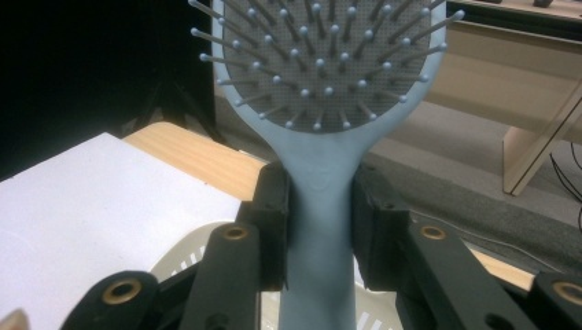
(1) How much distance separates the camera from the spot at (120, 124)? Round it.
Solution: 125 centimetres.
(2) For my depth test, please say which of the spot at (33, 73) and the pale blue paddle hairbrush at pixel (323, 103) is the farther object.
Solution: The spot at (33, 73).
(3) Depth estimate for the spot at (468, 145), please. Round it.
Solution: 177 centimetres.
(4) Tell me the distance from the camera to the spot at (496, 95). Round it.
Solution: 129 centimetres.
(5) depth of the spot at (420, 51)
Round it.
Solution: 8 centimetres.
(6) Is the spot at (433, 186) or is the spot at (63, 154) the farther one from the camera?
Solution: The spot at (433, 186).
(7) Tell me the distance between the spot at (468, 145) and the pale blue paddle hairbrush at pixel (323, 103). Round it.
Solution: 199 centimetres.
